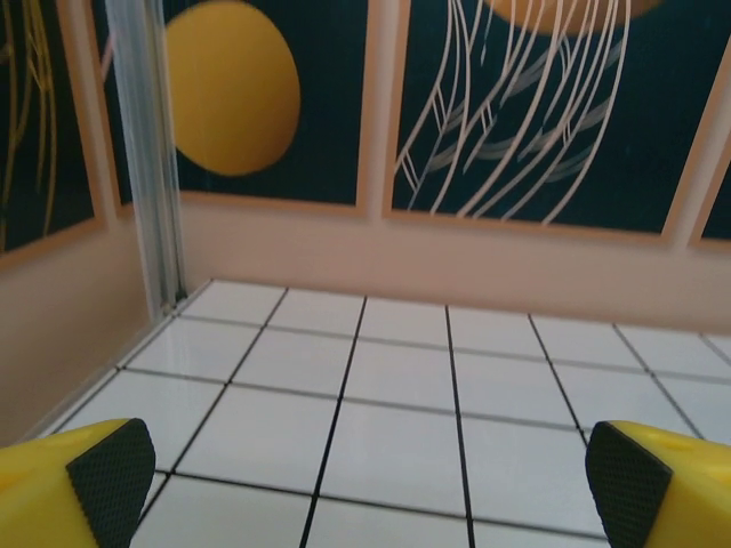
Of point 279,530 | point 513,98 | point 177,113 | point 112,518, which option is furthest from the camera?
point 177,113

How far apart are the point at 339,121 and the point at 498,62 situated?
0.174 metres

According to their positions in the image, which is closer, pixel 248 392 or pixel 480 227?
pixel 248 392

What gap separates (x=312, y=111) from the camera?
1.613 feet

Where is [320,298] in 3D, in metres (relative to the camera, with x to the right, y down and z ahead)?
(-0.053, 0.027, 0.555)

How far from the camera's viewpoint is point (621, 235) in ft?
1.677

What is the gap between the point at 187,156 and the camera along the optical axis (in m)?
0.527

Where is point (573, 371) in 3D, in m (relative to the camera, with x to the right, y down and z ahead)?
(0.208, 0.094, 0.443)

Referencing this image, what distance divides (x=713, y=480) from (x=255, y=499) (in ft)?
0.909

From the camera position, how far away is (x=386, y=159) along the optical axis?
505mm

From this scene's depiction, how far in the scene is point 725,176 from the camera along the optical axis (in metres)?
0.475

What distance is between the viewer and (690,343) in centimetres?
51.1

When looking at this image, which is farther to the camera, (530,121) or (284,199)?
(284,199)

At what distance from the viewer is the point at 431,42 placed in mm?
452

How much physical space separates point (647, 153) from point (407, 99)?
10.26 inches

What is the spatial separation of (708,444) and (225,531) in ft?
0.873

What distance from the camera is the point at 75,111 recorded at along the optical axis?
1.323 feet

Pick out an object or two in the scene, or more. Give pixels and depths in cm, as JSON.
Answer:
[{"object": "aluminium post", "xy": [154, 159], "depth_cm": 49.8}]
